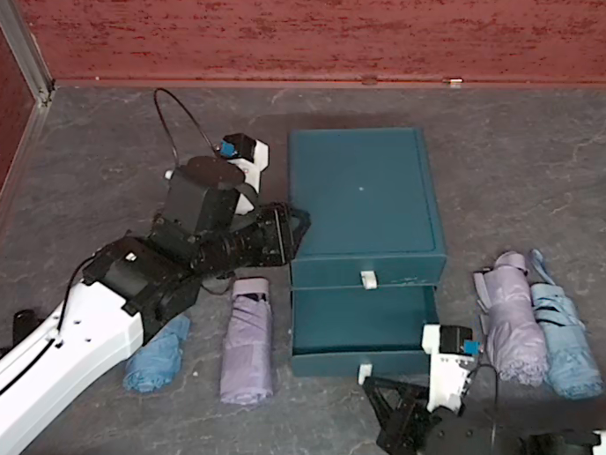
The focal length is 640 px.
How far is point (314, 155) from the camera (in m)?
0.84
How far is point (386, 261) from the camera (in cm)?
76.8
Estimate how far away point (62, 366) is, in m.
0.48
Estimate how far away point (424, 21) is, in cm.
115.5
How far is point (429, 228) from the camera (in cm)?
77.2
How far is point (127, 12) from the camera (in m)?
1.14
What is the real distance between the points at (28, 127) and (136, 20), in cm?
30.7
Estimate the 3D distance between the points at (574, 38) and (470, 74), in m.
0.20
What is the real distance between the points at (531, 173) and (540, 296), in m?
0.26
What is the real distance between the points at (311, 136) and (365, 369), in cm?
30.5
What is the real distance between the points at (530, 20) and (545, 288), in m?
0.49
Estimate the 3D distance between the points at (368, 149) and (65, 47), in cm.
67.5
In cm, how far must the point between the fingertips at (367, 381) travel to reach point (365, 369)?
1.6
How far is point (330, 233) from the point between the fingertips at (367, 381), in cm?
18.1
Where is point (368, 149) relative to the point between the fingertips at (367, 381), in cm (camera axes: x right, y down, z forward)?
0.8, -27.5, 9.1
